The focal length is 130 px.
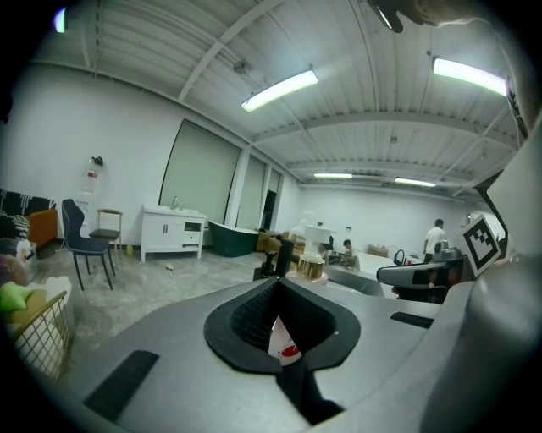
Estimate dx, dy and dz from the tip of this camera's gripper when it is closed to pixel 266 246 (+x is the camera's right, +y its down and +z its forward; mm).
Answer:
(-238, 703, 3042)

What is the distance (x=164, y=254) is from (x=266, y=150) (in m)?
3.412

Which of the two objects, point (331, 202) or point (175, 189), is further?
point (331, 202)

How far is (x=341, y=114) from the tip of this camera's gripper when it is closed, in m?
2.659

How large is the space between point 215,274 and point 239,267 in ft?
1.564

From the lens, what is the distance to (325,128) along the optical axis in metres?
1.957

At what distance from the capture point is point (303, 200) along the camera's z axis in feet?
17.861

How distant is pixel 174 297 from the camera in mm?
1003

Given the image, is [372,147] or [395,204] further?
[395,204]

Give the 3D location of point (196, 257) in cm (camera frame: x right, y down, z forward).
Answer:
(-143.8, 75.6, 207.9)

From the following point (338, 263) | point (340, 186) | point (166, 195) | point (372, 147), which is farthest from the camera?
point (340, 186)

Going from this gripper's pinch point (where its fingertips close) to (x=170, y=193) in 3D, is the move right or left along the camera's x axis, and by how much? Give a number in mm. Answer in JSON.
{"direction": "left", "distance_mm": 1972}

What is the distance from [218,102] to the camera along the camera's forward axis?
1827 mm

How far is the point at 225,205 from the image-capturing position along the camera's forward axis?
3051mm

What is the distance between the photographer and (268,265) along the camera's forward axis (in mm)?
410

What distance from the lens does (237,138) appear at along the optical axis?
2.838 metres

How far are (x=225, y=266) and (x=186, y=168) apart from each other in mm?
2033

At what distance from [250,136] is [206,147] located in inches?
43.67

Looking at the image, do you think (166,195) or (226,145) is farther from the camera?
(226,145)

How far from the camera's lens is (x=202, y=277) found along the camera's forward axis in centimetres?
152.7

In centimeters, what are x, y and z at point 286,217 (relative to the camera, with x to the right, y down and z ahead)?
(43.2, 5.5, 496.3)

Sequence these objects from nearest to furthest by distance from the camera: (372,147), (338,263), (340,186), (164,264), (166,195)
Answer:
1. (164,264)
2. (166,195)
3. (372,147)
4. (338,263)
5. (340,186)

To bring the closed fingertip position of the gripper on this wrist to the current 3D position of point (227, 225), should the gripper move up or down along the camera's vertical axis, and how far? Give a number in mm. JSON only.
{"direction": "down", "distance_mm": 169}

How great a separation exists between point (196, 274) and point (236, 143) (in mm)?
2935

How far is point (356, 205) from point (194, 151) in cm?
509.5

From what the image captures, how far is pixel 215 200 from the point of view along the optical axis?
280.8 centimetres

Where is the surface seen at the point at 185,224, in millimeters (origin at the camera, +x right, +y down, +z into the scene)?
(-1439, 130, 1796)
